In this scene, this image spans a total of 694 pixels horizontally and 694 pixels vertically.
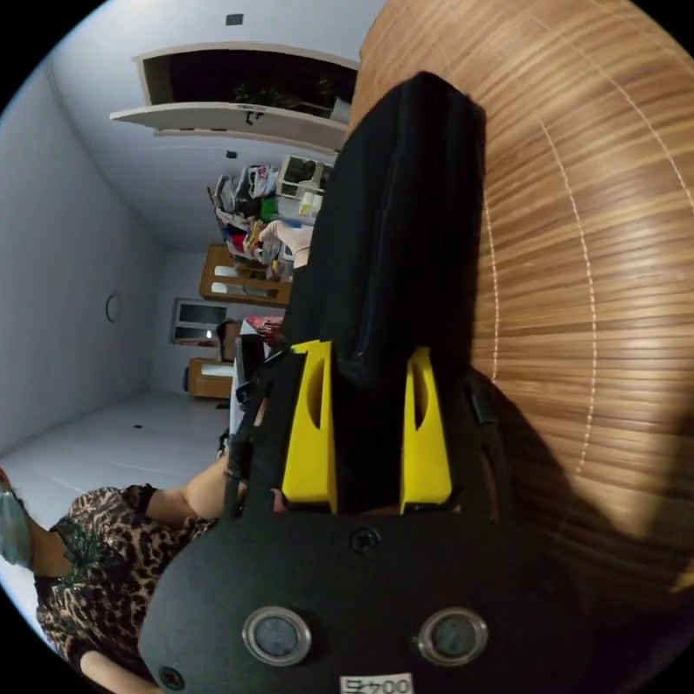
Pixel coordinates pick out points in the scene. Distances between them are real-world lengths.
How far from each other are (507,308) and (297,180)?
2701mm

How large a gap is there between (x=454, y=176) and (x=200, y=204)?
4.219m

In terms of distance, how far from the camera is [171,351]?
4732 mm

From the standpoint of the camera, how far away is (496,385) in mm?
129

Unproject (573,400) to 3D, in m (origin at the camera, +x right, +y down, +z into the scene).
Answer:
(0.107, 0.024, 0.082)

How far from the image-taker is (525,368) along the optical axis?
0.111 metres

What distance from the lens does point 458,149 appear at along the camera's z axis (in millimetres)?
129

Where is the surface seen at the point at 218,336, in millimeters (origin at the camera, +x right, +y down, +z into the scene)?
(-2504, -232, 4478)

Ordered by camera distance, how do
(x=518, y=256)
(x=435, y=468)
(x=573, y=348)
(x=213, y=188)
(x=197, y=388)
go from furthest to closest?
(x=197, y=388) → (x=213, y=188) → (x=518, y=256) → (x=573, y=348) → (x=435, y=468)

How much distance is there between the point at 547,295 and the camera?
0.100 m

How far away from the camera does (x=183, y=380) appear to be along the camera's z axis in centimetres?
459.2

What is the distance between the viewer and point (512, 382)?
0.388 feet

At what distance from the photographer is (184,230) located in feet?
12.458

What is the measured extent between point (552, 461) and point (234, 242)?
3.750 metres

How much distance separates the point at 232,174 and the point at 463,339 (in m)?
3.380

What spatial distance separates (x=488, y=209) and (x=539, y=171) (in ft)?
0.150

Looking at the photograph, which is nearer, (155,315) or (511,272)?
(511,272)

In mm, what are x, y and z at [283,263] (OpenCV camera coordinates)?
(-709, -920, 2605)

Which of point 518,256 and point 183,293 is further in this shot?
point 183,293

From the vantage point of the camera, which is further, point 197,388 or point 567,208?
point 197,388

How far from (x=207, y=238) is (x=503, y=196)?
5355mm

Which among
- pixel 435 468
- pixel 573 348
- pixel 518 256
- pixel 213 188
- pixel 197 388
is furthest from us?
pixel 197 388

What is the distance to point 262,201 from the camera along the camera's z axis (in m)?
2.337
